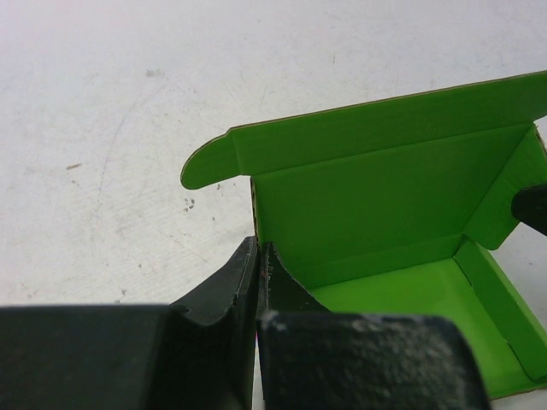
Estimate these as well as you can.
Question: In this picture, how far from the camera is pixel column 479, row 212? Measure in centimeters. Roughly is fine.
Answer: That's 17 cm.

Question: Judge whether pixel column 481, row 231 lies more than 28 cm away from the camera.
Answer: No

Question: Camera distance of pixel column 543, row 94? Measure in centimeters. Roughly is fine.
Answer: It's roughly 12 cm from the lens.

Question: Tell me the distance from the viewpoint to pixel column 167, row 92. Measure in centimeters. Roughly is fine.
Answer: About 33 cm from the camera.

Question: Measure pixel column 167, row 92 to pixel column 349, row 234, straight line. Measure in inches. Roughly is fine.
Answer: Straight line: 10 in.

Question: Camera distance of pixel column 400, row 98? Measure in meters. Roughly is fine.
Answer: 0.11 m from the camera.

